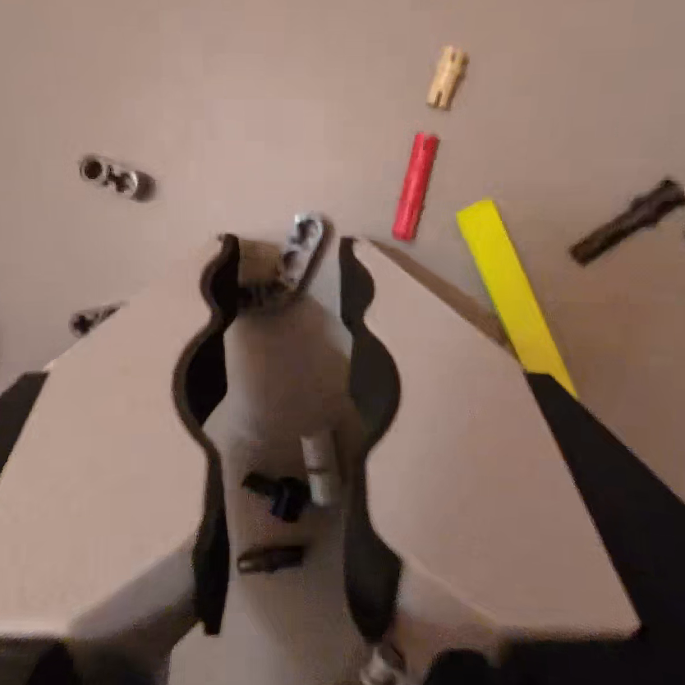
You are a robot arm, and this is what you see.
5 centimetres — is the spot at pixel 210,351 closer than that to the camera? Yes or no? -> no
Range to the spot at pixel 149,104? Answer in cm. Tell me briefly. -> Depth: 15.3 centimetres.
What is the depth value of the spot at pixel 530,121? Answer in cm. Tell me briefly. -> Approximately 14.8 centimetres.
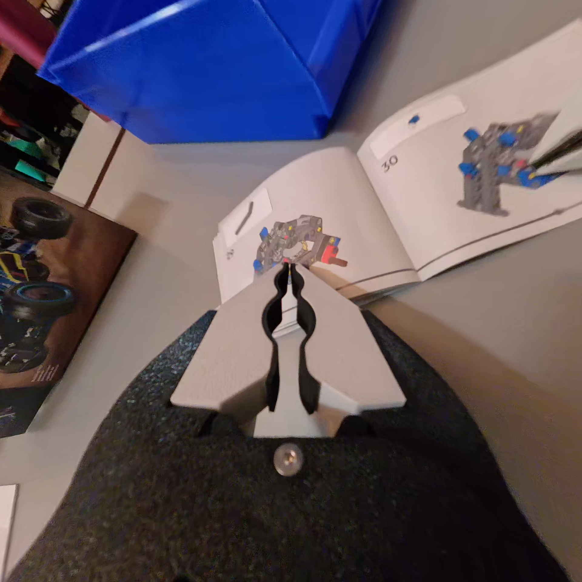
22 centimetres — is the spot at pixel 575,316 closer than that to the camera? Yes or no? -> yes
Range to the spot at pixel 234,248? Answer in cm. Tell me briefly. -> Depth: 19.6 centimetres.
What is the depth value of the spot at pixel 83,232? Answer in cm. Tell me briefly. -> Approximately 23.6 centimetres.
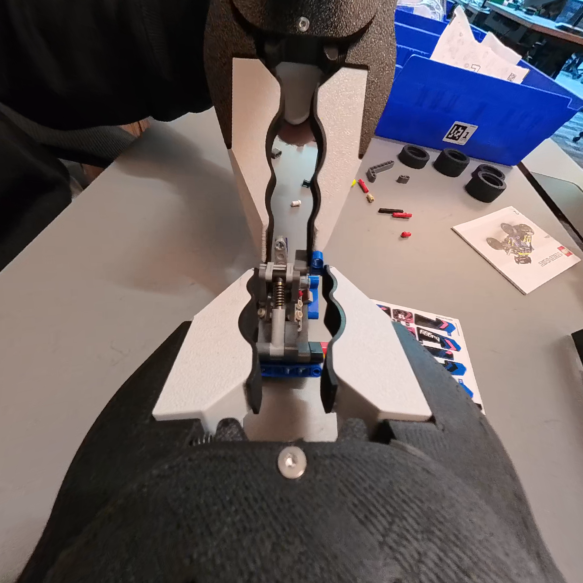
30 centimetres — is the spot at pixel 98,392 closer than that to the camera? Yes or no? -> yes
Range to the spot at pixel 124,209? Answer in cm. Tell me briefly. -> Depth: 22.2 centimetres.
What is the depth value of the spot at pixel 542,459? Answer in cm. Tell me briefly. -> Approximately 16.7 centimetres.
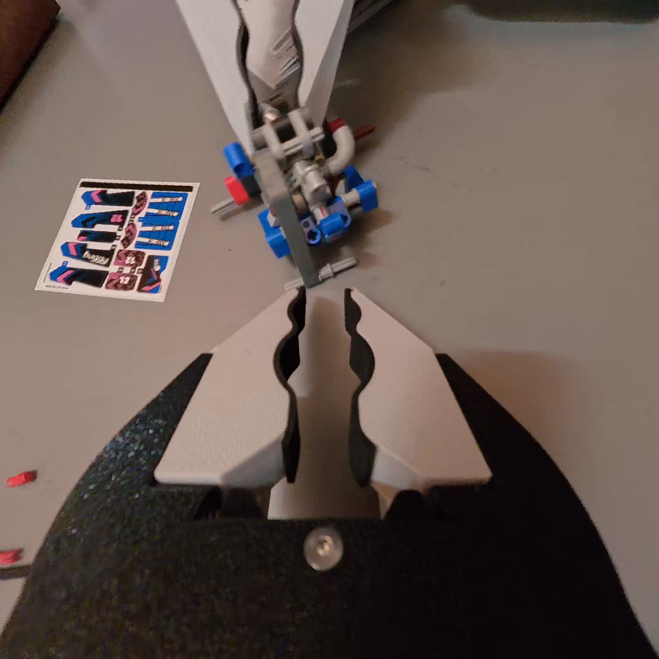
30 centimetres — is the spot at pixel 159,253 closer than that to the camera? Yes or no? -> yes
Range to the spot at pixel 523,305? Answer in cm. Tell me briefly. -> Depth: 15.5 centimetres.
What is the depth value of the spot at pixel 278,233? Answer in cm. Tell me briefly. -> Approximately 14.8 centimetres.
